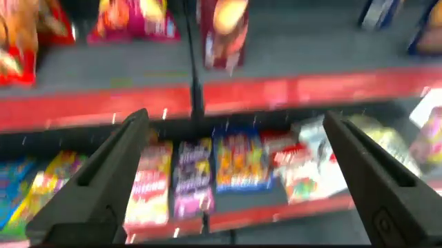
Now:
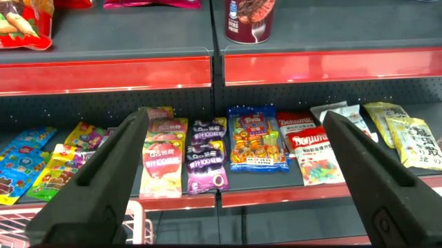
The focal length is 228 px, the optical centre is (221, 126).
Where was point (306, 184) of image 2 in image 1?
[290, 202]
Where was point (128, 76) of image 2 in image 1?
[112, 106]
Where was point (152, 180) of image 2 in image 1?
[138, 207]
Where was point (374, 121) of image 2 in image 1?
hidden
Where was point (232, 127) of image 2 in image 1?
[216, 148]
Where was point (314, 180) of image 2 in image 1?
[298, 198]
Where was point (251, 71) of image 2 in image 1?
[228, 97]
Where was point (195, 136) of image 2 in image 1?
[181, 159]
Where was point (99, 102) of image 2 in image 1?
[82, 130]
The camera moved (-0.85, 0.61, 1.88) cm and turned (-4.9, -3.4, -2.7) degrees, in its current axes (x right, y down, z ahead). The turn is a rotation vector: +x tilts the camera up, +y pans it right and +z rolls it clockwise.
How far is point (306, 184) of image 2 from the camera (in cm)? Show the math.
Same point in image 1: (290, 202)
Lens distortion: small
Corrected for the turn = (290, 202) rotated by (4.9, 3.4, 2.7) degrees = (300, 186)
Parallax in x = 300 - 306 = -6 px, too small to triangulate
Estimated depth ~ 63.5 cm
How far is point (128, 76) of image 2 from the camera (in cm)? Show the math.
Same point in image 1: (112, 106)
Lens distortion: small
Corrected for the turn = (112, 106) rotated by (4.9, 3.4, 2.7) degrees = (128, 82)
Parallax in y = 82 - 76 = 6 px, too small to triangulate
Estimated depth ~ 33.3 cm
